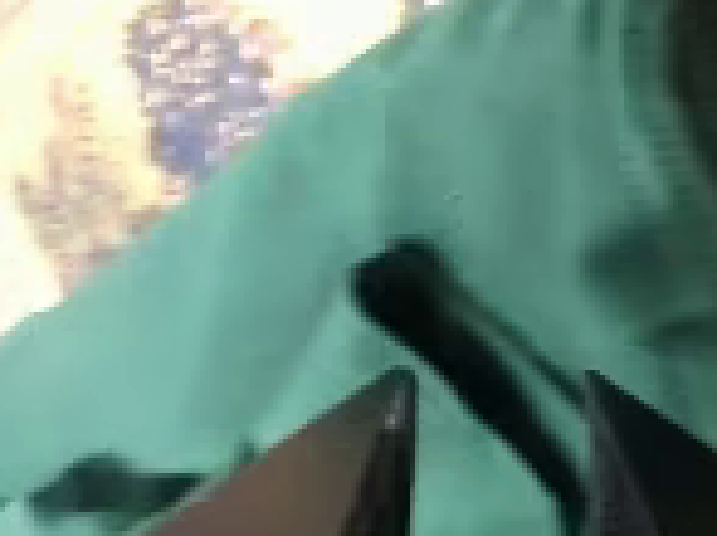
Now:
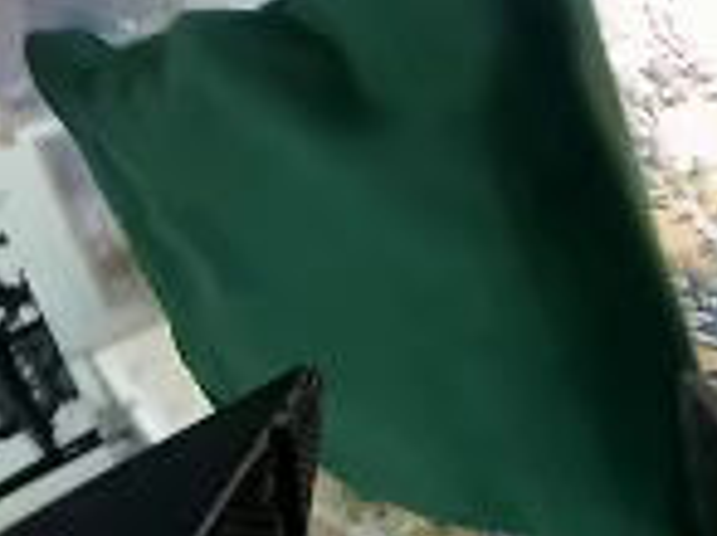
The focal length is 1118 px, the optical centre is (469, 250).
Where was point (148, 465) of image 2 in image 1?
on the gripper
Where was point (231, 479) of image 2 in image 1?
on the gripper
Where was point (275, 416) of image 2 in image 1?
on the gripper
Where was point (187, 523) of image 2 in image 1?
on the gripper
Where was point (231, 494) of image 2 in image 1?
on the gripper
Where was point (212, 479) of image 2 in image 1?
on the gripper
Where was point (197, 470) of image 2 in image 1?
on the gripper
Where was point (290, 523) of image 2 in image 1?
on the gripper
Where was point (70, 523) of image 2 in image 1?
on the gripper
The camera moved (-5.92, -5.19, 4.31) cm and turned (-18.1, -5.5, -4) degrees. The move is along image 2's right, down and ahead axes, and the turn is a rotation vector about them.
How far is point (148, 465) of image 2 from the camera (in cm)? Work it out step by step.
Same point in image 1: it moves with the camera, so can't triangulate
Depth by eye ≈ 14.9 cm
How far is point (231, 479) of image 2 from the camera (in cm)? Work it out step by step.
Same point in image 1: it moves with the camera, so can't triangulate
Depth by eye ≈ 15.0 cm
